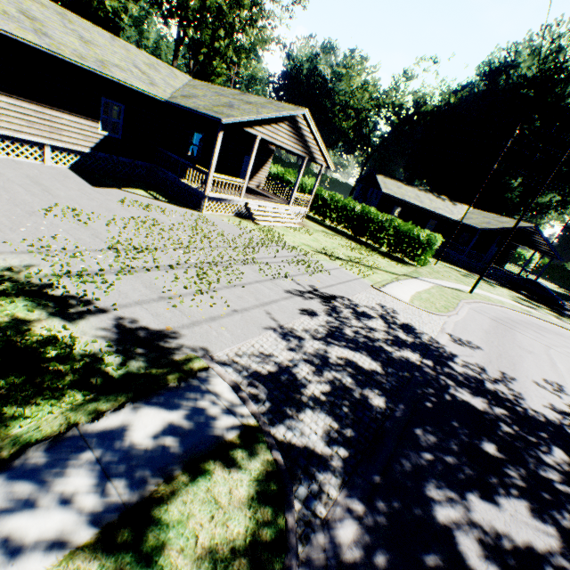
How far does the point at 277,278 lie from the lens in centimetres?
1043

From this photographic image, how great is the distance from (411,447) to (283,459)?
2.63 metres

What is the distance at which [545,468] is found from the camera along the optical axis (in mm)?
6059

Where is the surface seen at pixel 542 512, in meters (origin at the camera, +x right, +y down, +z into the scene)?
(4.51, 3.98, 4.98)

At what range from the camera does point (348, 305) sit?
10.5 m

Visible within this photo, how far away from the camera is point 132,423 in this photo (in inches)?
151

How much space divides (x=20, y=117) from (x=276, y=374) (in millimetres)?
15022

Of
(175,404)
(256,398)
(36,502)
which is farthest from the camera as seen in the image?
(256,398)

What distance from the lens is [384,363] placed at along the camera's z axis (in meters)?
7.54

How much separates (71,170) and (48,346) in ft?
42.8

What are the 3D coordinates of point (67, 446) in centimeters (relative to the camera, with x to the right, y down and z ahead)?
(-255, 189, 333)

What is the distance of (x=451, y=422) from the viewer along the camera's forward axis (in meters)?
6.34

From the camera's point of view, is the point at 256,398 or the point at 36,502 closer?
the point at 36,502

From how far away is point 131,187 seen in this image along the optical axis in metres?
14.7

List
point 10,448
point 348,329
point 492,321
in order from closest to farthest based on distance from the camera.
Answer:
1. point 10,448
2. point 348,329
3. point 492,321

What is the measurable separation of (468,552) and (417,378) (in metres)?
3.93

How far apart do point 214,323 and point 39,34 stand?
44.9 ft

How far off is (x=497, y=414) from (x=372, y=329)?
372 cm

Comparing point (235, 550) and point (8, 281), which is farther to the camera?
point (8, 281)

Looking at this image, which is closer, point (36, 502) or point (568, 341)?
point (36, 502)

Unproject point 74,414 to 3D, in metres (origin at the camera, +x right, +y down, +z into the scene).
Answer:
(-2.72, 1.67, 3.68)

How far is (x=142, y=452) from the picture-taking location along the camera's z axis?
11.6 feet

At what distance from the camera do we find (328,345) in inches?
293
